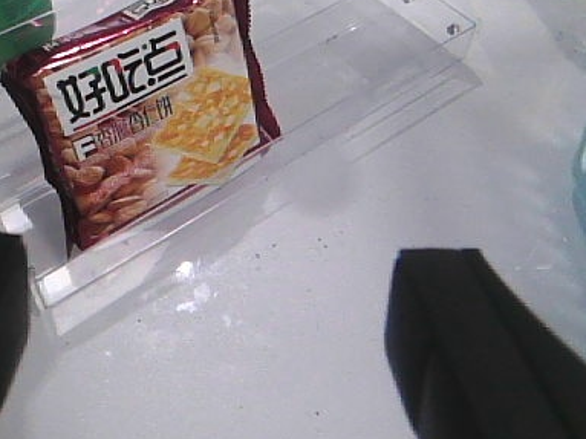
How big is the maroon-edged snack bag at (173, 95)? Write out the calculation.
True size ≈ 13.6 cm
Endpoints: (42, 156), (256, 58)
Size in pixels = sqrt((256 - 42)^2 + (156 - 58)^2) = 235 px
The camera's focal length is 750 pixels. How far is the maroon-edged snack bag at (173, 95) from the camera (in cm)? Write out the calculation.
Distance from the camera = focal length * true size / size in pixels = 750 * 13.6 / 235 = 43.4 cm
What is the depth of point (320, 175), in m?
0.479
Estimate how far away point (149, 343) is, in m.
0.404
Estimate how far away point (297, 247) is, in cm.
44.4
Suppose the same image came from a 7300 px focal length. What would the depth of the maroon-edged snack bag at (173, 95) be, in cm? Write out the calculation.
Distance from the camera = focal length * true size / size in pixels = 7300 * 13.6 / 235 = 422.5 cm
